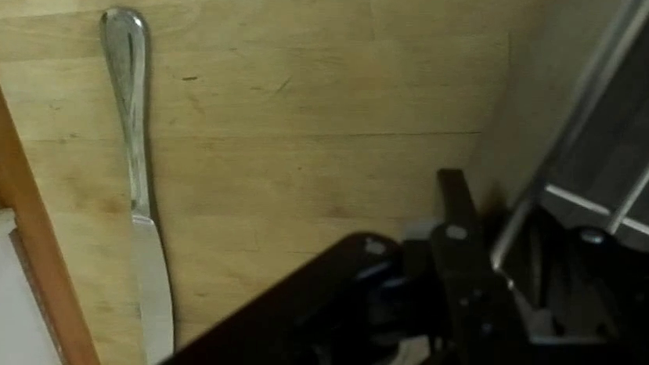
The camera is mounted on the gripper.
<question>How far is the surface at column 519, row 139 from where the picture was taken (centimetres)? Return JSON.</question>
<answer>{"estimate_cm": 15.3}</answer>
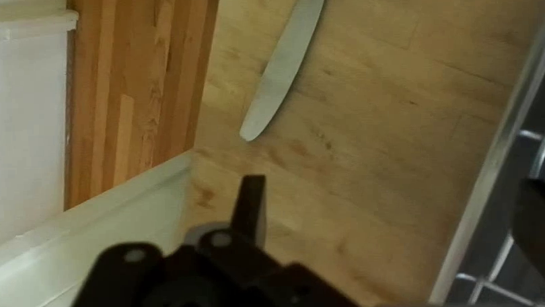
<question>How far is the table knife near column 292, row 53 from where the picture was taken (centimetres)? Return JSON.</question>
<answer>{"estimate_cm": 33.0}</answer>
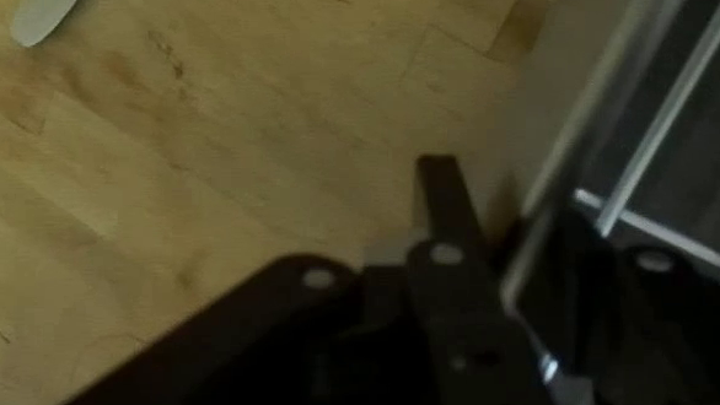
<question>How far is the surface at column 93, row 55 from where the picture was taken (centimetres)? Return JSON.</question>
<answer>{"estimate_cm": 32.5}</answer>
